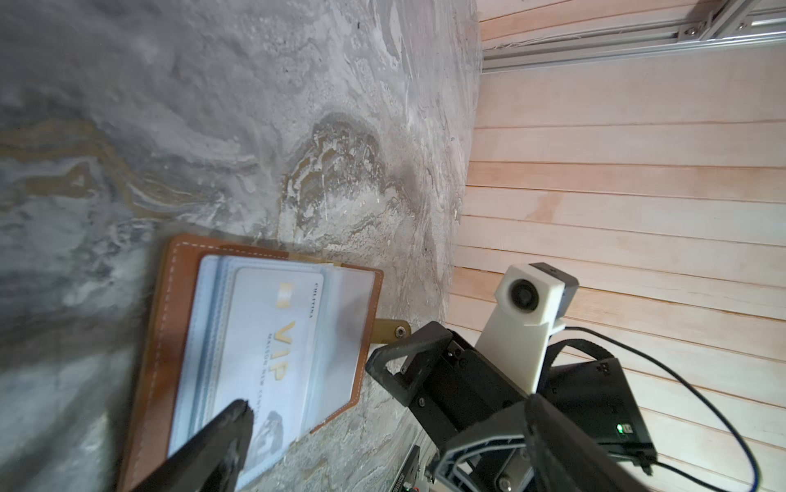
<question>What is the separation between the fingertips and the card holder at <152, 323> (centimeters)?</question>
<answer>About 8.1 centimeters.</answer>
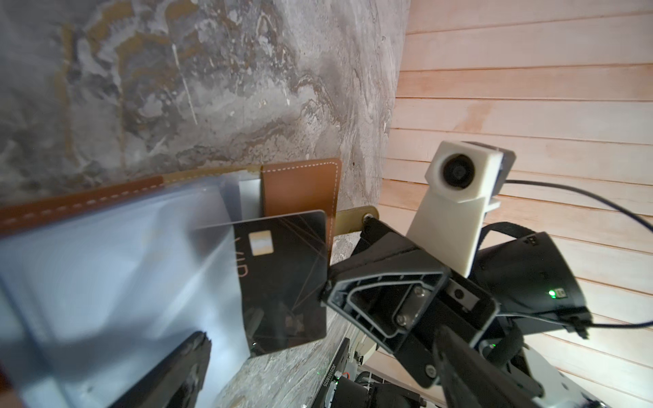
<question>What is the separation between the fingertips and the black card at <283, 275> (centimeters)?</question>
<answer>About 3.2 centimeters.</answer>
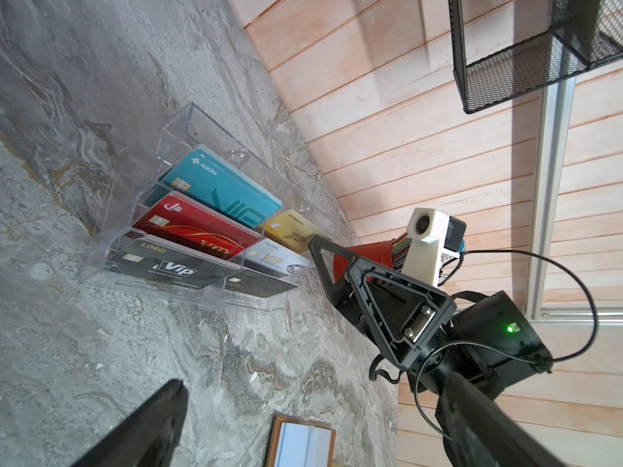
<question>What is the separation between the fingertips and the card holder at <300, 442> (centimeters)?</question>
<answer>About 31.6 centimeters.</answer>
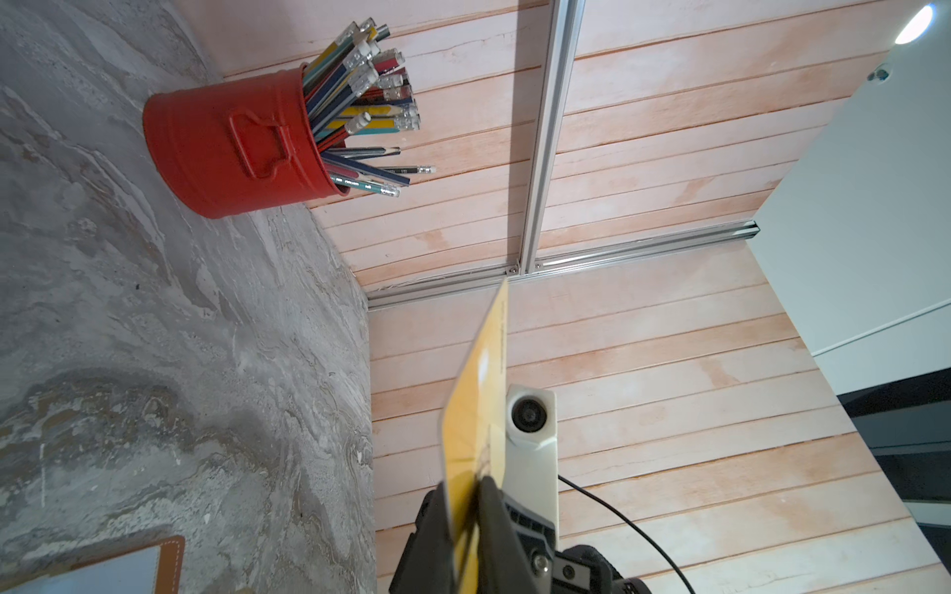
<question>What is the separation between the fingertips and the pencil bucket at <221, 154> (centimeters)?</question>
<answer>About 27.9 centimeters.</answer>
